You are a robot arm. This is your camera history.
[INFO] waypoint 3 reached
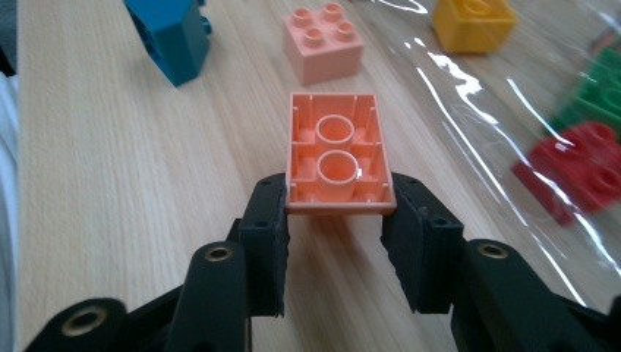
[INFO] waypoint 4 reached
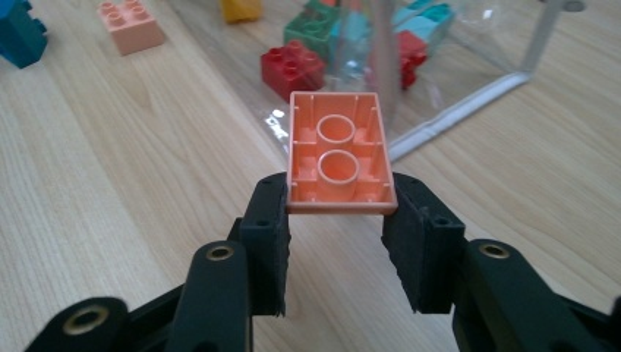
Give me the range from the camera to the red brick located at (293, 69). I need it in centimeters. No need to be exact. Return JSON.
{"estimate_cm": 20}
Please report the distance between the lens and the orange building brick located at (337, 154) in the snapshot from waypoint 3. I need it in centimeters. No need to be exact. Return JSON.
{"estimate_cm": 8}
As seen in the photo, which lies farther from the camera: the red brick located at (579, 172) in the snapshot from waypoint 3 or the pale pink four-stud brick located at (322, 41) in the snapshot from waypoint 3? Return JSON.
{"estimate": "pale pink four-stud brick"}
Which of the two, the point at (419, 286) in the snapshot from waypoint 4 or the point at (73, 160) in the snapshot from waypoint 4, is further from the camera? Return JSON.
{"estimate": "point at (73, 160) in the snapshot from waypoint 4"}
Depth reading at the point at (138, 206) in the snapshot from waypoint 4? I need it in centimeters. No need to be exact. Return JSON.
{"estimate_cm": 16}
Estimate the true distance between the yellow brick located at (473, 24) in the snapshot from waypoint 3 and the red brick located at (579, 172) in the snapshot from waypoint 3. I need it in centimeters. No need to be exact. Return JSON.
{"estimate_cm": 9}
